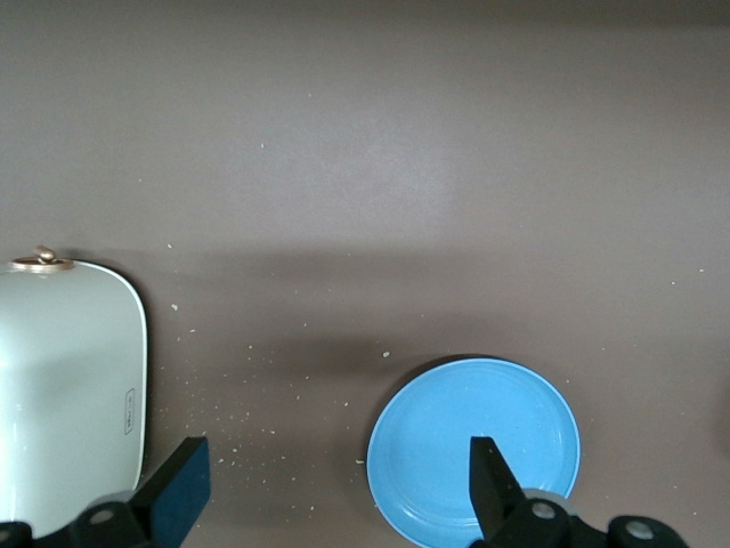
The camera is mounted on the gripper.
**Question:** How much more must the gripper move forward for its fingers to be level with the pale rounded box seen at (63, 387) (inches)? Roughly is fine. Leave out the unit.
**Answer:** 4

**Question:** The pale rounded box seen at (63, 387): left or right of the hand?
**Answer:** left

